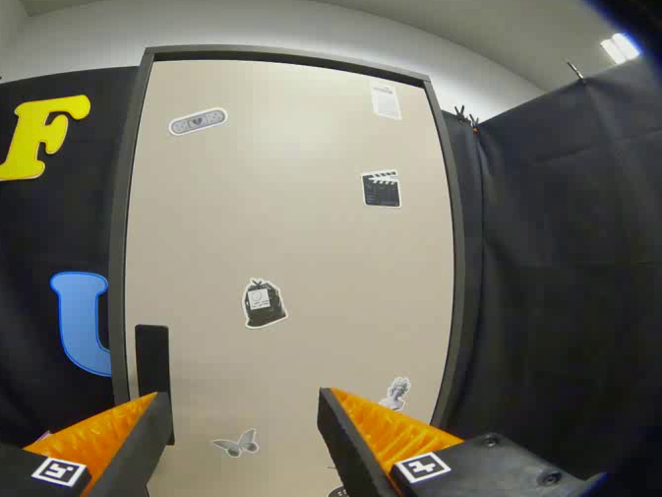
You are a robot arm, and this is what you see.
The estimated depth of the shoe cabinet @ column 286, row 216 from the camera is 0.30 metres.
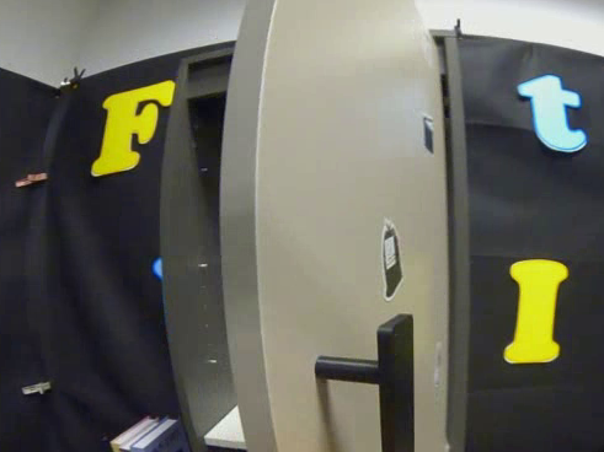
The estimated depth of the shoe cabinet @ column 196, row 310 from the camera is 0.54 metres.
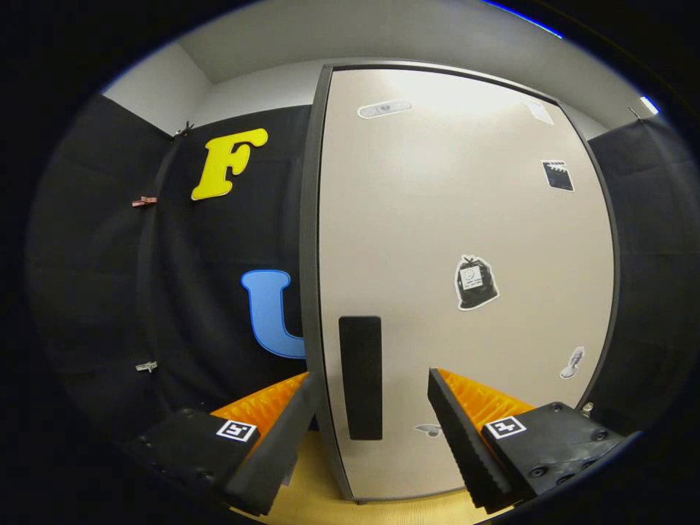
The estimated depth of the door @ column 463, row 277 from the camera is 0.18 metres.
